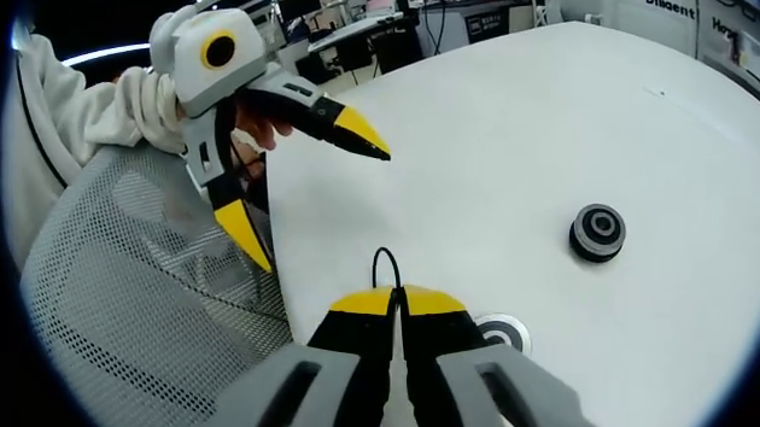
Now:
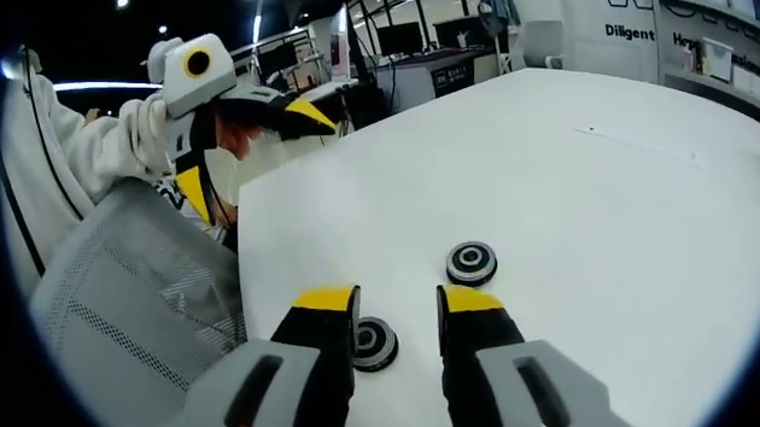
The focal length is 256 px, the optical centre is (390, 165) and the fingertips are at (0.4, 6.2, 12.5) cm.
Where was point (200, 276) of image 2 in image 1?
[217, 235]
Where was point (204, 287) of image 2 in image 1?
[222, 244]
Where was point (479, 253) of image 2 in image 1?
[611, 222]
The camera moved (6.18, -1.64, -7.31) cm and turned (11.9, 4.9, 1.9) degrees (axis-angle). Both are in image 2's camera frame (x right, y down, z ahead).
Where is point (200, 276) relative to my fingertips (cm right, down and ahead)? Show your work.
Same point in image 1: (217, 235)
Lens distortion: too large to triangulate
Depth by eye ≈ 21.6 cm
Right of the camera ≈ -22.2 cm
Down from the camera ≈ 13.0 cm
Offset = (right, down, depth) − fingertips = (-22.2, 13.0, 21.6) − (0.4, 6.2, 12.5) = (-22.6, 6.8, 9.1) cm
Between the fingers? no
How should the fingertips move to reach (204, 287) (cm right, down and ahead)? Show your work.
Same point in image 1: (222, 244)
Lens distortion: too large to triangulate
Depth by eye ≈ 20.8 cm
Right of the camera ≈ -21.2 cm
Down from the camera ≈ 13.8 cm
Offset = (right, down, depth) − fingertips = (-21.2, 13.8, 20.8) − (0.4, 6.2, 12.5) = (-21.6, 7.6, 8.3) cm
Between the fingers? no
